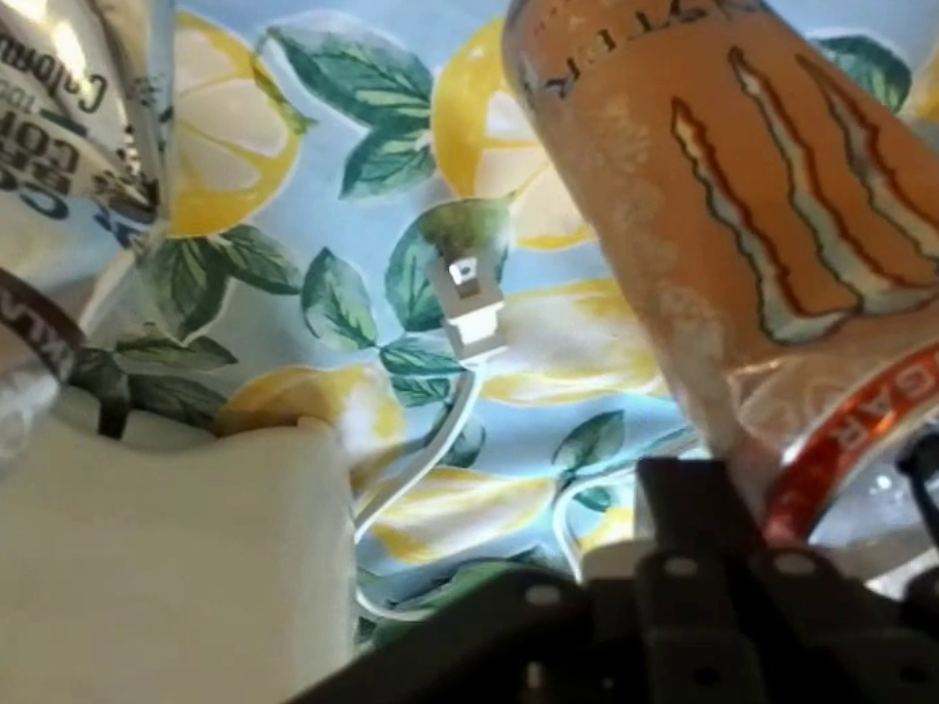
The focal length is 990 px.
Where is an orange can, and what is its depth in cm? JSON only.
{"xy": [835, 297], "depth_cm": 15.1}
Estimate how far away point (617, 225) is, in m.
0.19
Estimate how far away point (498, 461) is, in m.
0.39
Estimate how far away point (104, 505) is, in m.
0.31
